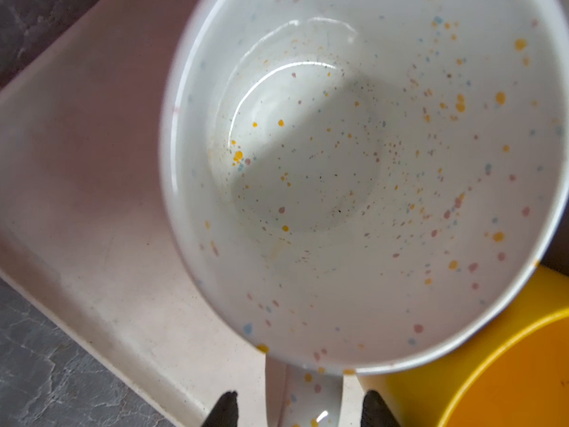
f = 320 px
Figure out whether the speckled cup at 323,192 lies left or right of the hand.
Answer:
Right
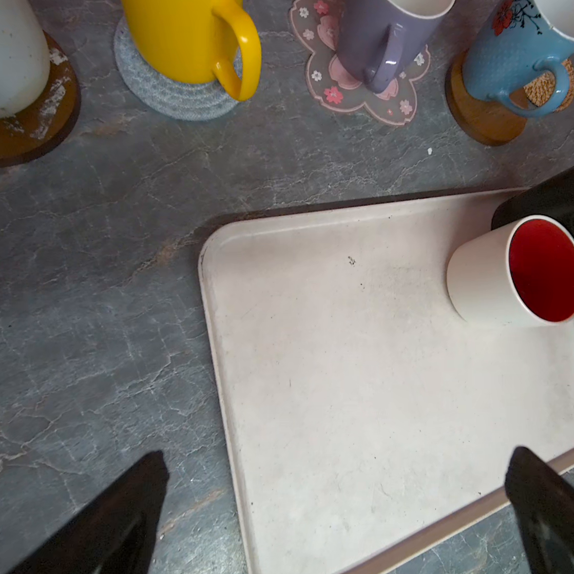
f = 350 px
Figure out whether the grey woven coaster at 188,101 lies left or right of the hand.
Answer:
Left
